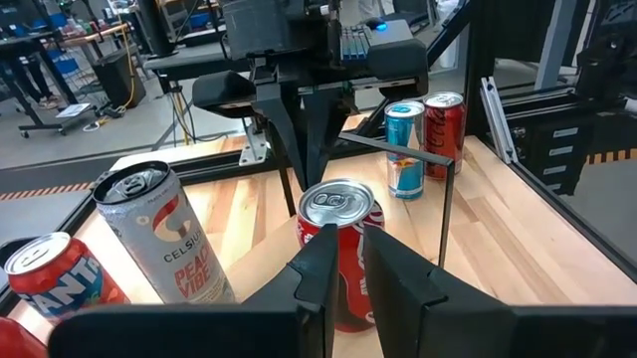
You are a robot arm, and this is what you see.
If a plate must go to the left of both the cola can at column 445, row 119 and the red can at column 61, row 279 in the image, which one must it go beside, the cola can at column 445, row 119 or the red can at column 61, row 279?
A. the red can
B. the cola can
Answer:
A
If the cola can at column 445, row 119 gets picked up only if it is not farther from the camera than the tall can at column 144, row 209, does the cola can at column 445, row 119 get picked up?
A. yes
B. no
Answer:
B
To centre the red can at column 61, row 279 in a zoomed-in view, which direction should the image itself be dragged, left or right?
A. left
B. right
Answer:
B
If only the right half of the picture were blacked out, would the cola can at column 445, row 119 be mostly blacked out too?
A. no
B. yes
Answer:
B
